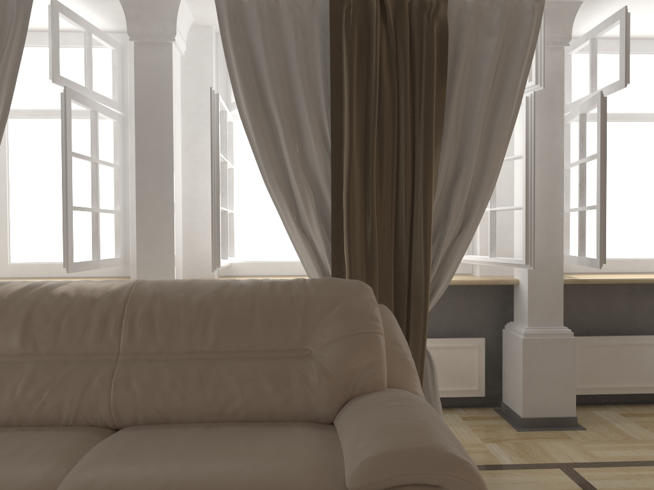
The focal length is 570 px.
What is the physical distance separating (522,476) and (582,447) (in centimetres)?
53

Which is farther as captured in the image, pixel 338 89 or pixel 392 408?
pixel 338 89

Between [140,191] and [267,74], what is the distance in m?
0.94

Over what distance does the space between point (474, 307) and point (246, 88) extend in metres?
1.89

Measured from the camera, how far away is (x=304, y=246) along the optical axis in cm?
268

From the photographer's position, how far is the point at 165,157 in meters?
3.00

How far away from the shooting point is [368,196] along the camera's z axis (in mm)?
2607

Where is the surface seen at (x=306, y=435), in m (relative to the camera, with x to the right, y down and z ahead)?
(-0.06, 0.56, 1.66)

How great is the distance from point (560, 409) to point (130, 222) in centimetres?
266

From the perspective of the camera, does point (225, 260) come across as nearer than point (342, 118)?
No

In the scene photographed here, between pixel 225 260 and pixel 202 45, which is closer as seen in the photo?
pixel 225 260

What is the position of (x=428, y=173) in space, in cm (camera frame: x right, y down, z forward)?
(47, -33, 260)

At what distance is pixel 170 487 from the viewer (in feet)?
4.48

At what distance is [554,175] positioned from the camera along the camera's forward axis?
3107mm

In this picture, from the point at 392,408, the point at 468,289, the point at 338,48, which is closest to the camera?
the point at 392,408

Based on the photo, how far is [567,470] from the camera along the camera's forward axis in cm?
254

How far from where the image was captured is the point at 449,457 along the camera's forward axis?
4.49 ft

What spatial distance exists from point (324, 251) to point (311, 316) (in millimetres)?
740

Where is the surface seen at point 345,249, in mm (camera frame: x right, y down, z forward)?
(85, 19, 2548)

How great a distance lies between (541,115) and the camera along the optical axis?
3096mm

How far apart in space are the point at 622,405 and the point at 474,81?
2.23m

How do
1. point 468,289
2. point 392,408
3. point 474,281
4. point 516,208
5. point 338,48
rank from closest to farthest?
point 392,408 < point 338,48 < point 516,208 < point 474,281 < point 468,289

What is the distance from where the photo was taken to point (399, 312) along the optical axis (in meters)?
2.69
